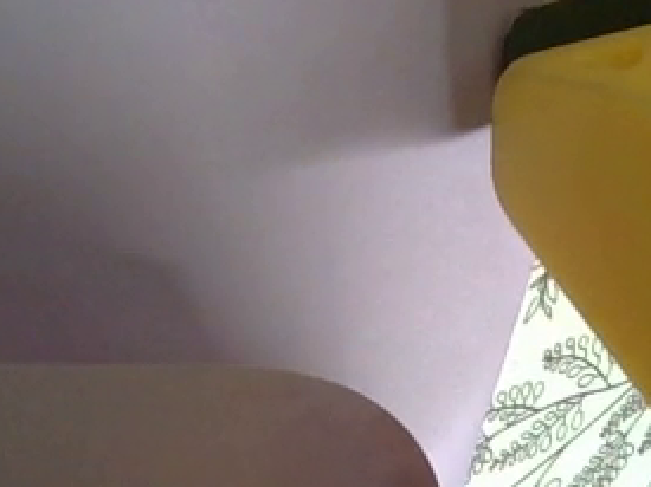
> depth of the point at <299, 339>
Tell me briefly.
The depth of the point at <299, 339> is 9 cm.
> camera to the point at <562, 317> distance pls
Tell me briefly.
The estimated depth of the point at <562, 317> from the camera is 12 cm.
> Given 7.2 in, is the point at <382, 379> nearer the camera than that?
Yes
